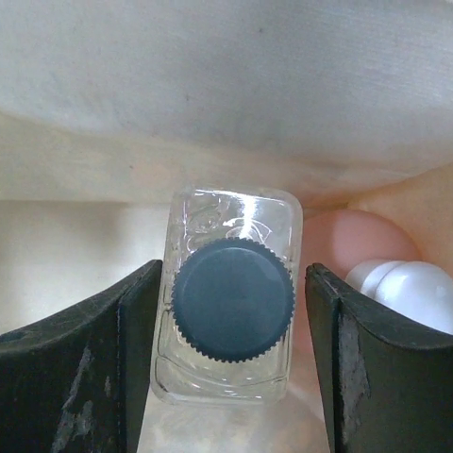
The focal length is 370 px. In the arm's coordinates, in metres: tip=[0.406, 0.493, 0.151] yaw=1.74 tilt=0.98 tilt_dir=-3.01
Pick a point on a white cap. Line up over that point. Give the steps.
White cap: pixel (410, 288)
Spot straight below the gripper: (243, 265)
Gap right in the image ≈ 0.052 m
Gap up in the image ≈ -0.007 m
Image right, in the arm's axes = (cos(yaw), sin(yaw)) = (cos(1.74), sin(1.74)) = (-0.168, 0.986)
Image up, in the arm's axes = (-sin(yaw), cos(yaw)) = (-0.986, -0.168)
Move = gap right × image right + gap up × image up = 0.052 × (-0.168, 0.986) + (-0.007) × (-0.986, -0.168) = (-0.002, 0.052) m
Goal = tip + move = (0.406, 0.493) + (-0.002, 0.052) = (0.404, 0.545) m
Length of the move = √((-0.002)² + 0.052²) = 0.052 m
Already lined up (within 0.02 m)? 0.052 ≥ 0.02, so no
